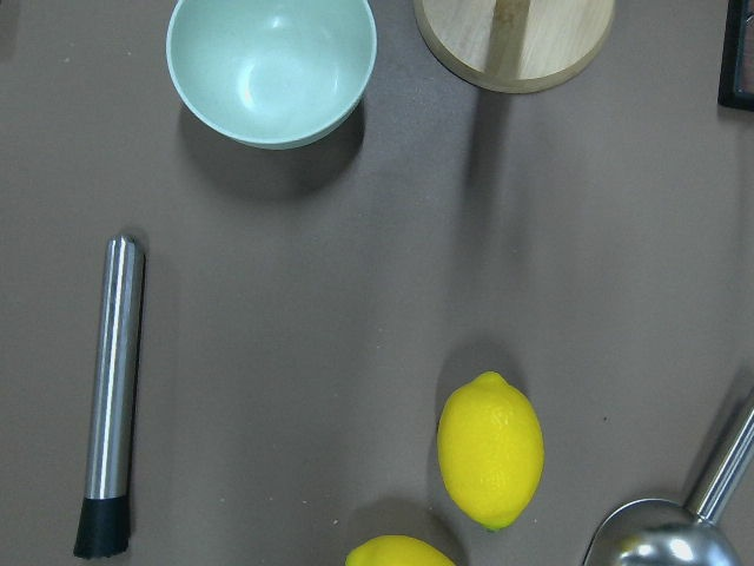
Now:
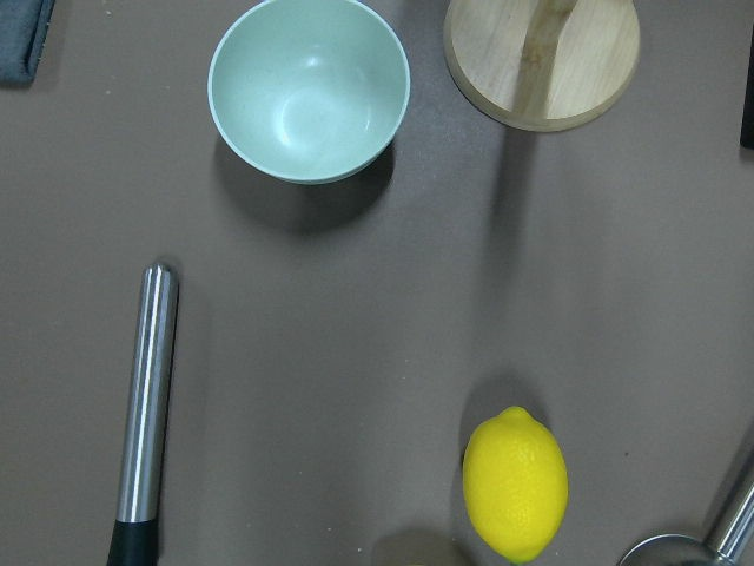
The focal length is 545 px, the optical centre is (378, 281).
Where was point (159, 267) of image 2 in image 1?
[123, 238]
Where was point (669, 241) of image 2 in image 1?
[646, 202]
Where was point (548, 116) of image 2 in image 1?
[521, 76]
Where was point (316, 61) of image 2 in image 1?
[280, 23]
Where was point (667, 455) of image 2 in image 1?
[645, 419]
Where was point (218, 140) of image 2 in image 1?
[181, 106]
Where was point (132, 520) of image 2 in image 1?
[101, 497]
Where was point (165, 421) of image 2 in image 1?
[134, 396]
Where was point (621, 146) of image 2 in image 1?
[597, 107]
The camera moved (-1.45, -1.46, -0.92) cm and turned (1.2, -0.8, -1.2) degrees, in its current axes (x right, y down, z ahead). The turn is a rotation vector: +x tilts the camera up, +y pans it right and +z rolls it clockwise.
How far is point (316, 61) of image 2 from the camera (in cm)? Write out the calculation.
Same point in image 1: (280, 23)
Lens distortion: small
With the camera's turn undone = (280, 23) rotated by (-1.2, 0.8, 1.2) degrees = (294, 36)
Parallax in y = 36 - 61 = -25 px
Pixels from centre = 36 - 281 = -245 px
Depth = (focal length * move down - pixels from centre * move ahead) / parallax = (545 * (-1.46) - (-245) * (-0.92)) / (-25) = (-795.7 - 225.4) / (-25) = -1021.1 / (-25) = 40.8 cm
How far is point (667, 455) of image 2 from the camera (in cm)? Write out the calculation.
Same point in image 1: (645, 419)
Lens distortion: small
With the camera's turn undone = (645, 419) rotated by (-1.2, 0.8, 1.2) degrees = (653, 438)
Parallax in y = 438 - 455 = -17 px
Pixels from centre = 438 - 281 = 157 px
Depth = (focal length * move down - pixels from centre * move ahead) / parallax = (545 * (-1.46) - 157 * (-0.92)) / (-17) = (-795.7 - (-144.44)) / (-17) = -651.26 / (-17) = 38.3 cm
